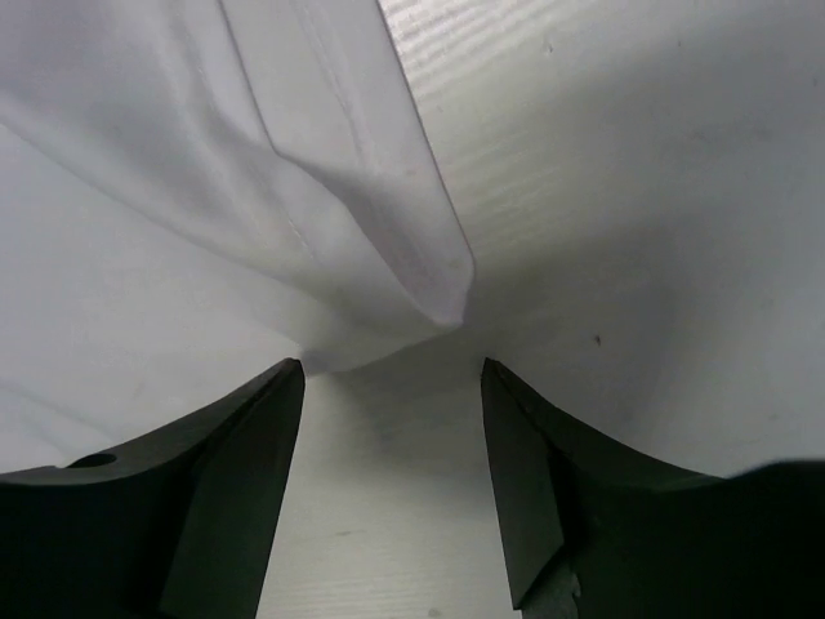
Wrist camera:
Input: Sideways distance, fingertips to the white cloth near (x=224, y=200)? Round it.
Output: left 5 centimeters
Input: If the hand keeps moving straight where it points, how far until the fingertips are level with the white cloth near (x=224, y=200)? Round it.
Output: 3 centimeters
